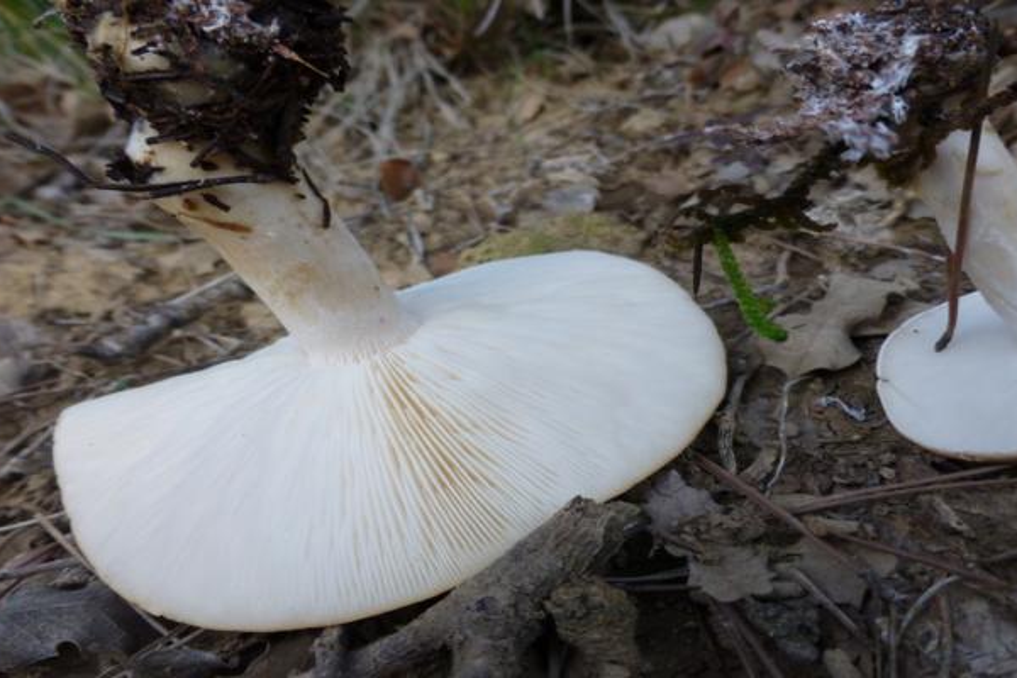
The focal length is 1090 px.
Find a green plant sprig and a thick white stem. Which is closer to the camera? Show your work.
Green plant sprig: at (744, 292), depth ≈ 18.6 cm
Thick white stem: at (283, 253), depth ≈ 16.3 cm
Depths: 16.3 < 18.6
Closer: thick white stem
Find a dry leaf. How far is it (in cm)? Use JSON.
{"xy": [828, 326], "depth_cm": 19.5}
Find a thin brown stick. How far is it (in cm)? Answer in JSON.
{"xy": [961, 487], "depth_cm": 15.8}
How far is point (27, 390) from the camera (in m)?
0.228
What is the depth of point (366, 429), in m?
0.162
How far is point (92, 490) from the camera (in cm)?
16.7
